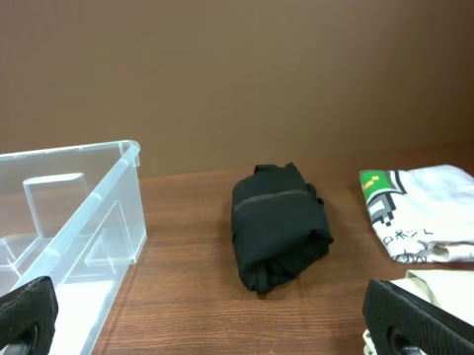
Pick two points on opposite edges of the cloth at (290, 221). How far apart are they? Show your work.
Actual size ≈ 10.5 cm
Endpoints: (232, 237), (324, 213)
Apparent size = √((324 − 232)² + (237 − 213)²) = 95 px
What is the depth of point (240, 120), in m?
0.592
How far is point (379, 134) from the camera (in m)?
0.600
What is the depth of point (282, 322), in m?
0.299
